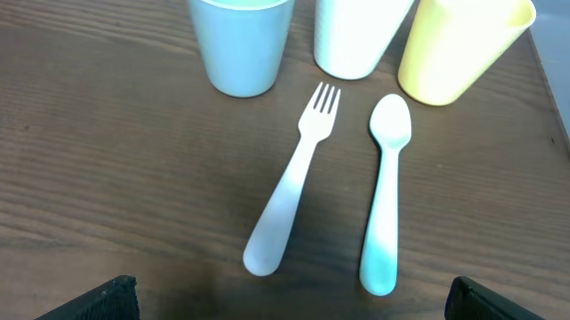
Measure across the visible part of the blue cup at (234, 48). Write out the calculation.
Real size ≈ 5.9 cm
Edge pixels: (200, 48), (284, 48)
Apparent size = 284 - 200 = 84 px
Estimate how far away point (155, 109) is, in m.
0.247
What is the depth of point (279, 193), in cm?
21.7
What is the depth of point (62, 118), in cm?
23.3
